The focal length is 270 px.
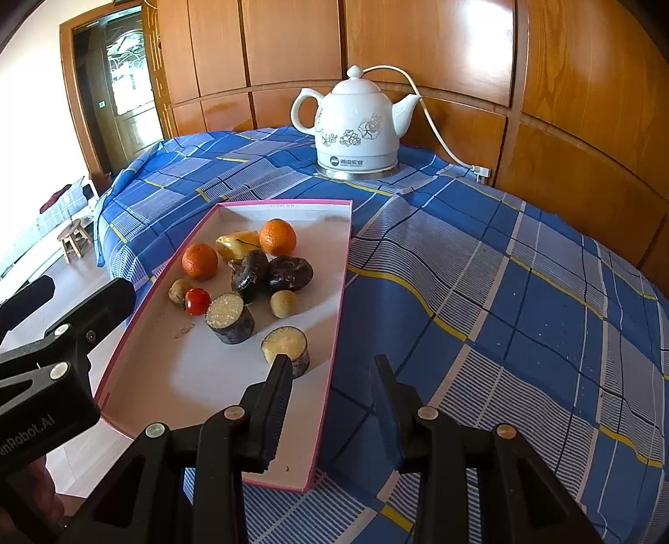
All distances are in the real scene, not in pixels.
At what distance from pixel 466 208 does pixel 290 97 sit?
0.59 m

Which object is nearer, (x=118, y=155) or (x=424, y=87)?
(x=424, y=87)

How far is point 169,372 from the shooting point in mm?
188

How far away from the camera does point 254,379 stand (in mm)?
187

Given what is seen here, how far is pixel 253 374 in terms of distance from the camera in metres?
0.19

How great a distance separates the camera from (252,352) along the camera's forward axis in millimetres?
204

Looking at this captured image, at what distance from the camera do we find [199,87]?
32.95 inches

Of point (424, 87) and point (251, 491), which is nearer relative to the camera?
point (251, 491)

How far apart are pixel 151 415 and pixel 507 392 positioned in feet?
0.95

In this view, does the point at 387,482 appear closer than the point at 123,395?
Yes

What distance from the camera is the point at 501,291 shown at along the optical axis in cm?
25.2

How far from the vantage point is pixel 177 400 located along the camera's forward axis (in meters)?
0.17

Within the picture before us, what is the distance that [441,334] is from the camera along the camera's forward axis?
215 millimetres

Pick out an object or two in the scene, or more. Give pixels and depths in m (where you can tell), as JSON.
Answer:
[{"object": "blue checked cloth", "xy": [490, 290], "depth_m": 0.253}, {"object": "white kettle", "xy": [358, 128], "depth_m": 0.377}, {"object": "pink-rimmed tray", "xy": [336, 299]}]

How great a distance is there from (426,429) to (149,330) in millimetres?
256

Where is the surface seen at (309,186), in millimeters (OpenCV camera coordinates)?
(-40, -138, 419)

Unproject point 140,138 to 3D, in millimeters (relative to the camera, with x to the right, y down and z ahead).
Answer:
(-2894, -2076, 2908)

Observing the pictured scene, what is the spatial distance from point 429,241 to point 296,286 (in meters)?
0.17
